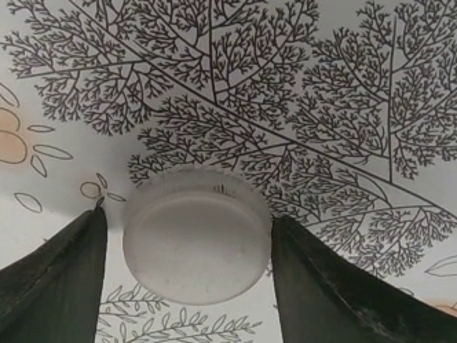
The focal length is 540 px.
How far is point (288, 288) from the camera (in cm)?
11.9
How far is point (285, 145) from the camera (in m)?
0.138
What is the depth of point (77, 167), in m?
0.142
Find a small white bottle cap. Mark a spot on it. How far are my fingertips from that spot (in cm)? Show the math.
Where the fingertips would meet: at (187, 224), depth ≈ 14.9 cm
Small white bottle cap: at (198, 234), depth ≈ 13.9 cm
Ahead = object depth − fingertip depth = 13.9 − 14.9 = -1.0 cm
Right of the fingertips ≈ 0.3 cm
Down from the fingertips ≈ 0.1 cm
Total distance = √(ahead² + right² + down²) = √((-1.0)² + 0.3² + 0.1²) = 1.0 cm
